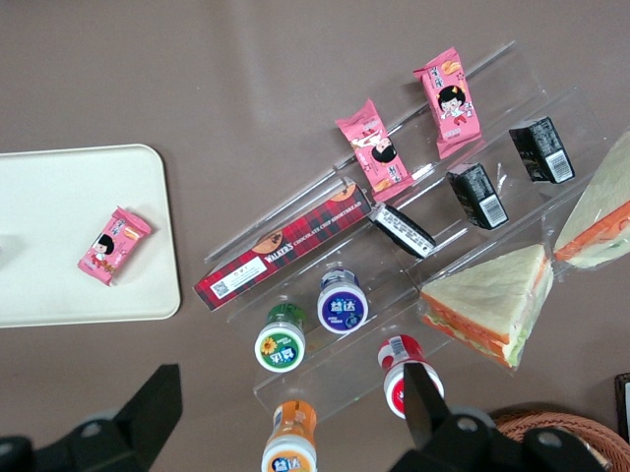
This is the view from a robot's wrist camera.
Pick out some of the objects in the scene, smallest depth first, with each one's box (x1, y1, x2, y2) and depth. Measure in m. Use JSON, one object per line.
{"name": "wrapped sandwich", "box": [420, 244, 553, 368], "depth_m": 0.346}
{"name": "wrapped sandwich", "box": [554, 131, 630, 268], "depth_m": 0.368}
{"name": "small black box", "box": [509, 117, 575, 184], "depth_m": 0.401}
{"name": "small black box", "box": [447, 163, 509, 229], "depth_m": 0.408}
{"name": "red plaid cookie box", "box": [194, 183, 371, 311], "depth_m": 0.457}
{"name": "pink snack packet", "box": [413, 48, 481, 159], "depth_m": 0.464}
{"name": "pink snack packet", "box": [336, 99, 413, 202], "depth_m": 0.480}
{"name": "pink snack packet", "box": [78, 207, 152, 285], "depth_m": 0.536}
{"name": "clear plastic display rack", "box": [206, 43, 609, 421], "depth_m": 0.552}
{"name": "brown wicker basket", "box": [495, 411, 630, 472], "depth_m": 0.561}
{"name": "white tray", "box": [0, 145, 180, 327], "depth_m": 0.564}

